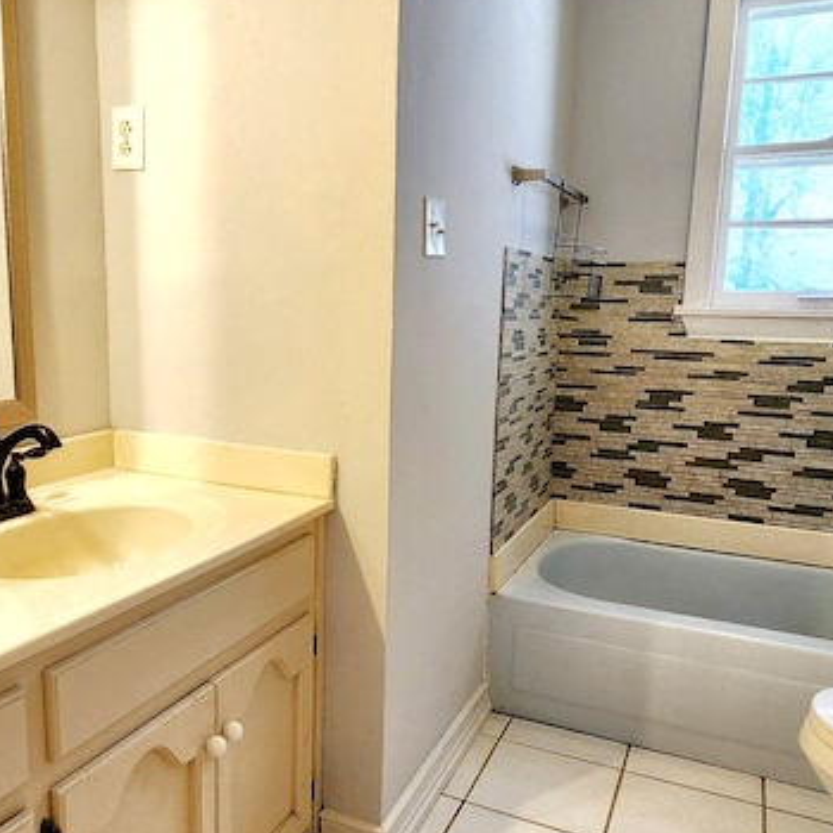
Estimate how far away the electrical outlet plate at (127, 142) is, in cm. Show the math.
Edge pixels: (127, 105), (127, 172)
True size: about 13.4 cm
Size in pixels = 172 - 105 = 67 px
Focal length: about 790 px
Depth = focal length * true size / size in pixels = 790 * 13.4 / 67 = 158.0 cm
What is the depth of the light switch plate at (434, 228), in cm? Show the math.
Edge pixels: (434, 197), (434, 259)
True size: about 11.9 cm
Size in pixels = 259 - 197 = 62 px
Depth = focal length * true size / size in pixels = 790 * 11.9 / 62 = 151.6 cm
